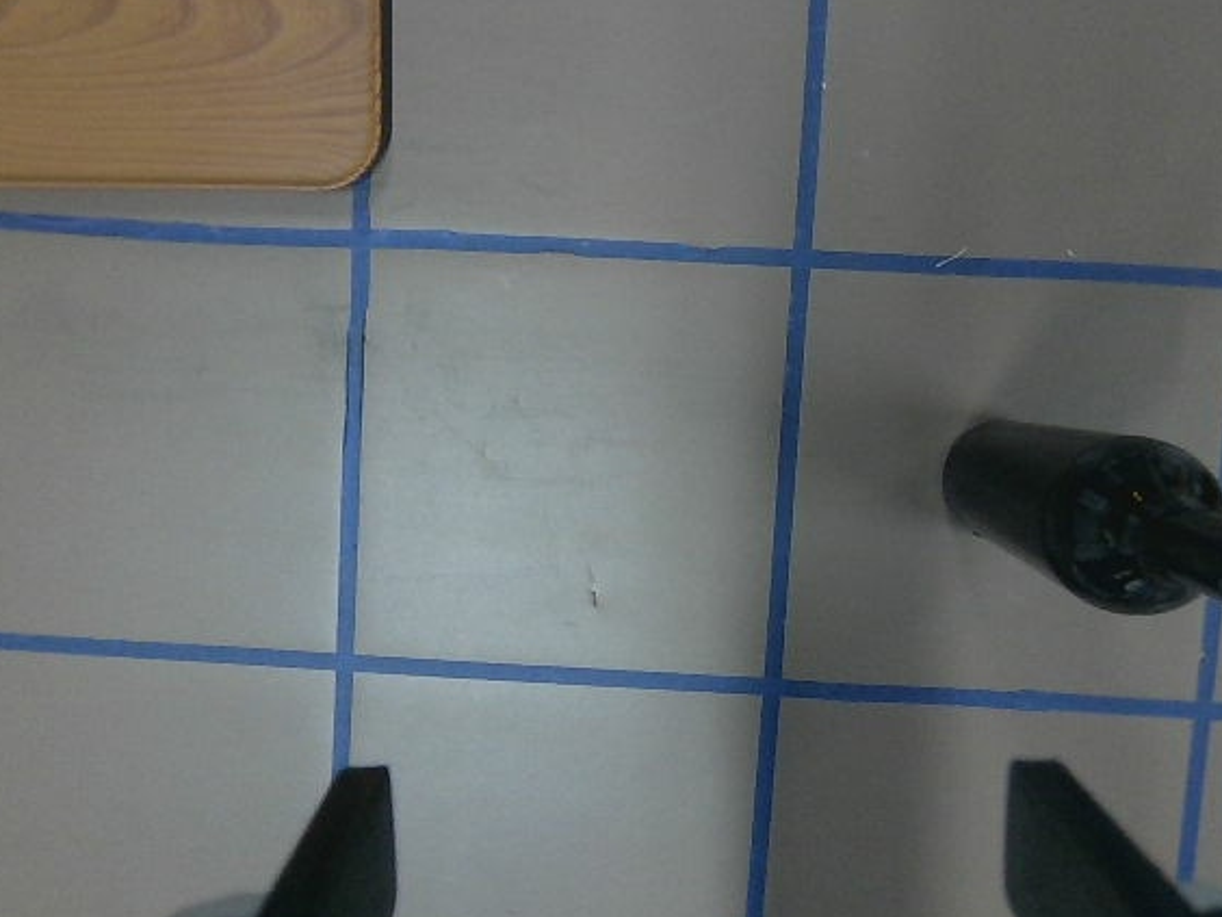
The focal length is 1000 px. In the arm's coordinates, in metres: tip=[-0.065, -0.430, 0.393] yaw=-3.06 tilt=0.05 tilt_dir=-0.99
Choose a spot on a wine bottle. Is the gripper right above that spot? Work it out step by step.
Wine bottle: pixel (1121, 519)
Going straight down, the gripper lands at: (655, 486)
Gap right in the picture ~ 0.175 m
Gap up in the picture ~ 0.007 m (measured in the arm's xy plane; from this camera angle, the point appears below the landing spot)
Picture right, in the arm's axes = (cos(yaw), sin(yaw)) = (cos(-3.06), sin(-3.06)) = (-0.997, -0.082)
Picture up, in the arm's axes = (-sin(yaw), cos(yaw)) = (0.082, -0.997)
Move = gap right * picture right + gap up * picture up = 0.175 * (-0.997, -0.082) + 0.007 * (0.082, -0.997) = (-0.174, -0.021) m
New position = tip + move = (-0.065, -0.430) + (-0.174, -0.021) = (-0.239, -0.451) m
Length of the move = sqrt((-0.174)**2 + (-0.021)**2) = 0.175 m
Lined up (within 0.02 m)? 0.175 >= 0.02, so no
